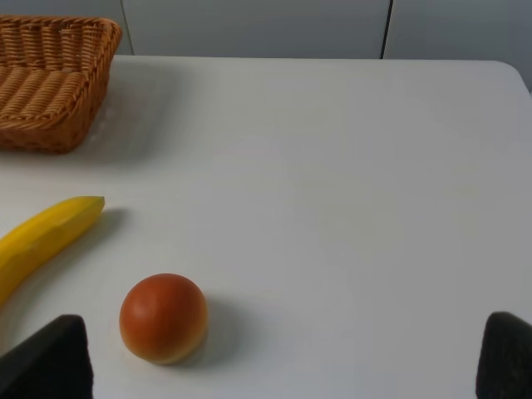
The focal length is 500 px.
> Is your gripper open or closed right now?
My gripper is open, with its two black fingers wide apart.
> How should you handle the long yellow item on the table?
Gently, without squeezing it hard.
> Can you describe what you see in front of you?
I see a white tabletop with a round orange-red fruit and a yellow banana towards the left side. A brown woven basket sits in the upper left corner, partly out of view. The rest of the table is empty, and there are grey panels behind it.
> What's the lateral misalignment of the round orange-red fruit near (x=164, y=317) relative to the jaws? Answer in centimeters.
Close to 6.8 cm to the left.
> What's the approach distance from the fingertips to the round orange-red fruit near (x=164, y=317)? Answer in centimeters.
19.3 cm forward.
